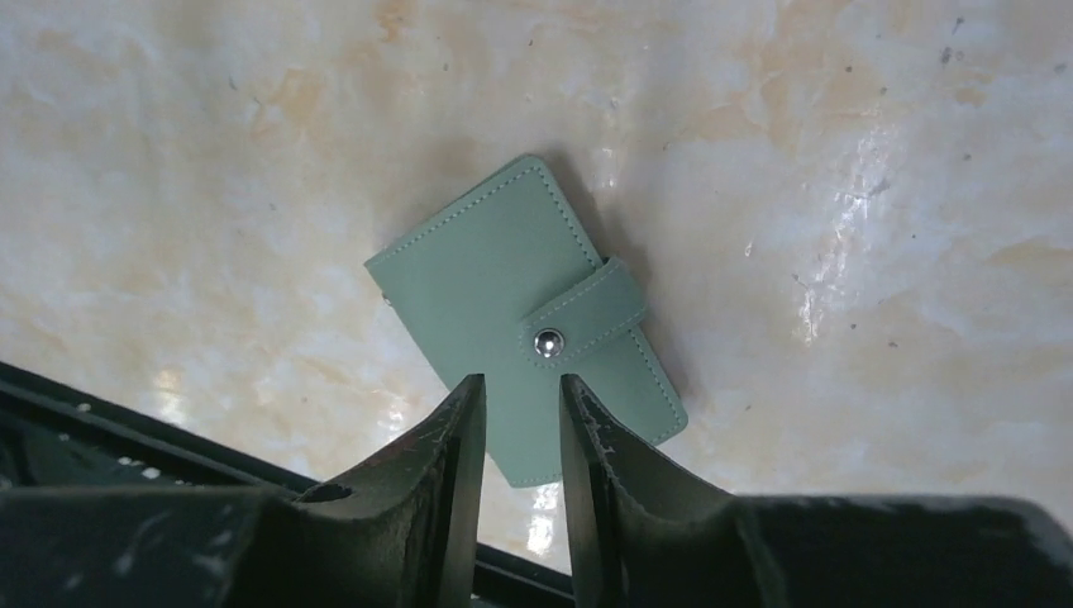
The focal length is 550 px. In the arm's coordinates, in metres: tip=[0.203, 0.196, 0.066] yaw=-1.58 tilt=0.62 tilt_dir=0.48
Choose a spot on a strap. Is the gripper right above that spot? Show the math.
Strap: at (597, 310)
Spot straight below the gripper: (549, 348)
Gap right in the picture ~ 0.015 m
Gap up in the picture ~ 0.012 m
Picture right, in the arm's axes = (cos(yaw), sin(yaw)) = (cos(-1.58), sin(-1.58)) = (-0.009, -1.000)
Picture up, in the arm's axes = (-sin(yaw), cos(yaw)) = (1.000, -0.009)
Move = gap right * picture right + gap up * picture up = 0.015 * (-0.009, -1.000) + 0.012 * (1.000, -0.009) = (0.012, -0.015) m
Goal = tip + move = (0.203, 0.196) + (0.012, -0.015) = (0.215, 0.181) m
Distance to move = sqrt(0.012**2 + (-0.015)**2) = 0.019 m
Lined up (within 0.02 m)? 0.019 < 0.02, so yes
